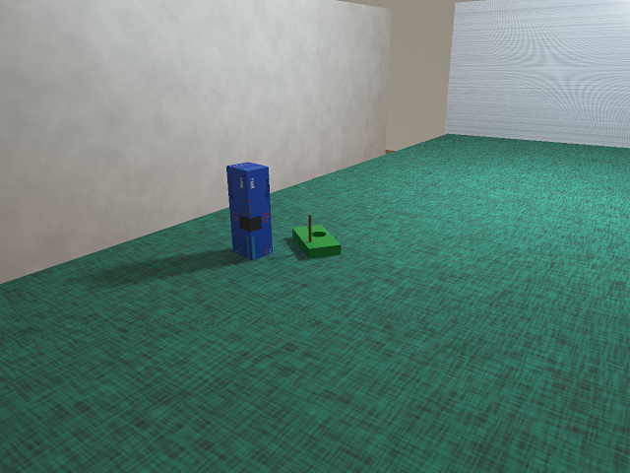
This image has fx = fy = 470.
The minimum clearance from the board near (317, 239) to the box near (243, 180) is 0.043 m.
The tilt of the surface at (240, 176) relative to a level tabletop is 90 deg.
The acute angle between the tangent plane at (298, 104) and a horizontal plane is 90 deg.
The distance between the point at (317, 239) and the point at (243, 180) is 0.139 m.
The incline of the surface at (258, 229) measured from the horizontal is 90 deg.
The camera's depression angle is 21 deg.
